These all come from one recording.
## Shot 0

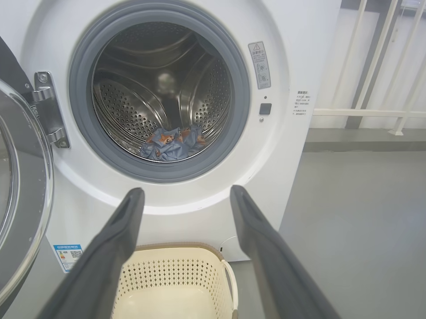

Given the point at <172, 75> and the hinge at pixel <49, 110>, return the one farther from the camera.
the point at <172, 75>
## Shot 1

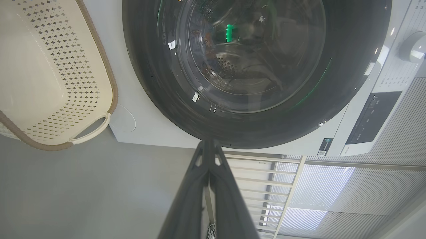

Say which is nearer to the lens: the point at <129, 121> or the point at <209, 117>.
the point at <209, 117>
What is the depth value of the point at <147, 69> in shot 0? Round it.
24 inches
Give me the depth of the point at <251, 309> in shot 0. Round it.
20 inches
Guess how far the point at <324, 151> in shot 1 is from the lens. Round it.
17 inches
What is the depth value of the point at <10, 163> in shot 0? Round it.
10 inches
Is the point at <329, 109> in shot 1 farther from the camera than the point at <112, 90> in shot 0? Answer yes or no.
no
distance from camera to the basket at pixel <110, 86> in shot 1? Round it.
15 inches
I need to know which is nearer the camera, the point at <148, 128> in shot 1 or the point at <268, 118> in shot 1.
the point at <268, 118> in shot 1
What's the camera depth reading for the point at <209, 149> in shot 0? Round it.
18 inches
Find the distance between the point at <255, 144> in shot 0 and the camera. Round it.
18 inches
